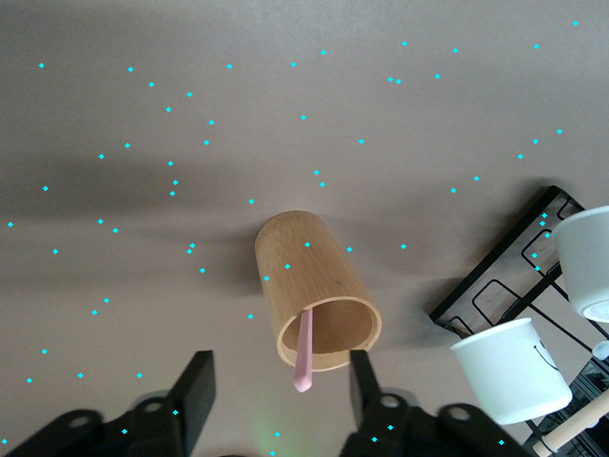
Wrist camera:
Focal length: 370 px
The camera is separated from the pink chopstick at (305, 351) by 200 millimeters.
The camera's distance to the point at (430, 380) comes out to 584 millimeters.
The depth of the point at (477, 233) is 438 millimeters.
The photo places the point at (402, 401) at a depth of 114 millimeters.
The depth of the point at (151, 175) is 307 millimeters.
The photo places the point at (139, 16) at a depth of 247 millimeters.
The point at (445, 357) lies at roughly 560 millimeters from the camera.
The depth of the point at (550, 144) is 394 millimeters.
